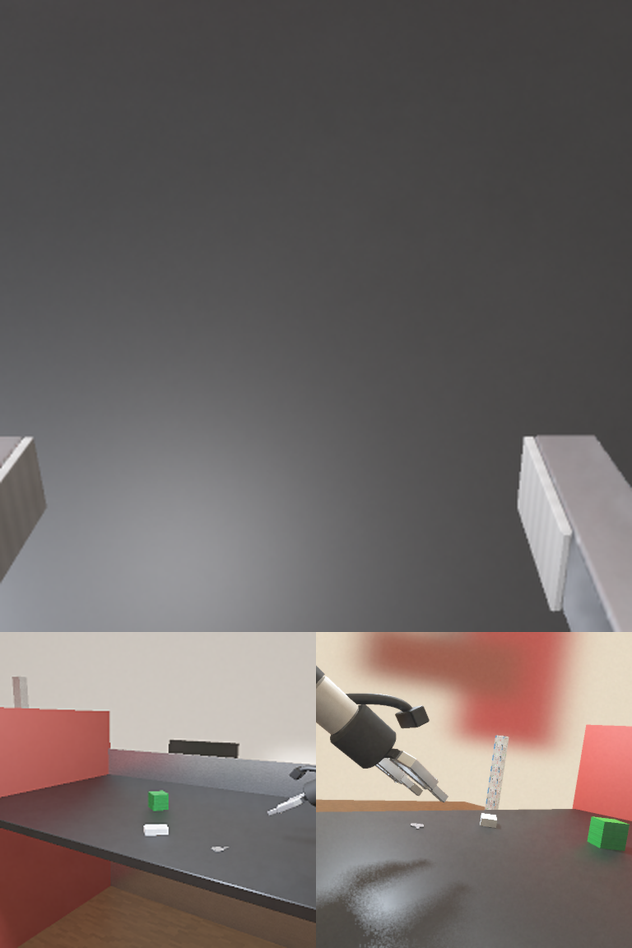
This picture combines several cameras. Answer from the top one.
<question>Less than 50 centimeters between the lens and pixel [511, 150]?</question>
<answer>Yes</answer>
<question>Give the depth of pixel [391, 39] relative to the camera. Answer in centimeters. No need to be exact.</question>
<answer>30 centimeters from the camera.</answer>
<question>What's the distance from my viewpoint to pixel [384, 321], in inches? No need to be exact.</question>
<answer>I'd estimate 9 inches.</answer>
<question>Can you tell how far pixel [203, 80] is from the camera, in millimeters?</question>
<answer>Approximately 288 millimeters.</answer>
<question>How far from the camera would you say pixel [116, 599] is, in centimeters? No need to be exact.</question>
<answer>Maybe 18 centimeters.</answer>
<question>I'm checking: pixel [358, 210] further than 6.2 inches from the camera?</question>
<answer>Yes</answer>
